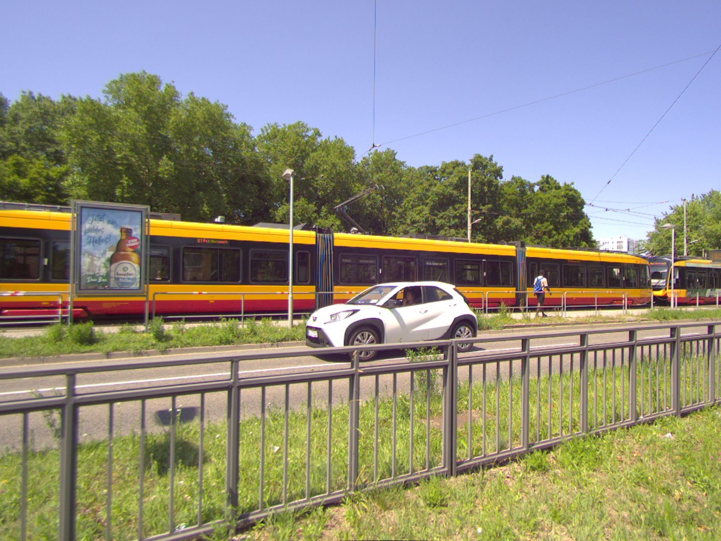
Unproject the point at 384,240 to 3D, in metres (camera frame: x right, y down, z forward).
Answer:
(1.08, -1.24, 19.45)

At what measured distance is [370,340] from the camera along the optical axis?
27.7ft

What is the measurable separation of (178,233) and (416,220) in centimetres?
3640

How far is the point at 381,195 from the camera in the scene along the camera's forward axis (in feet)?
242

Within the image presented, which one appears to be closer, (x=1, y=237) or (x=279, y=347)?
(x=279, y=347)

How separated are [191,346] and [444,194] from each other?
44.3 meters

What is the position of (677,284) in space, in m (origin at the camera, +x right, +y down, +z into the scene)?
(22.34, 0.95, 29.87)

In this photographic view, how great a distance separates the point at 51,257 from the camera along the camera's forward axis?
14.2 meters

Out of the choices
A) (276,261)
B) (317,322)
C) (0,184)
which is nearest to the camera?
(317,322)

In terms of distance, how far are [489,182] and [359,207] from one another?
837 inches

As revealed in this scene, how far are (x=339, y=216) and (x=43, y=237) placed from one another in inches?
1926

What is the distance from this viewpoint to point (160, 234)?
15.5 meters

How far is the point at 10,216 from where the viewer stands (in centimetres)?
1381

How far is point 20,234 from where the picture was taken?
45.5 feet

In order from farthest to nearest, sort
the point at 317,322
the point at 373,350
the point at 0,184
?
the point at 0,184 → the point at 373,350 → the point at 317,322

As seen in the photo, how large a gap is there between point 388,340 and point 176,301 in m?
9.75

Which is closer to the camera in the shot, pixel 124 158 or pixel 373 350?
pixel 373 350

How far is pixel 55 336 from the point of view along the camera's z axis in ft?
30.4

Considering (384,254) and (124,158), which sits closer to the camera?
(384,254)

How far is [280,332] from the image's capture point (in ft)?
35.6

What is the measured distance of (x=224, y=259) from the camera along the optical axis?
18.8 metres

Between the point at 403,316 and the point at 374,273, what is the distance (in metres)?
10.4

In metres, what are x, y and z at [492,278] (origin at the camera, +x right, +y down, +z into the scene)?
(6.83, 0.41, 22.46)
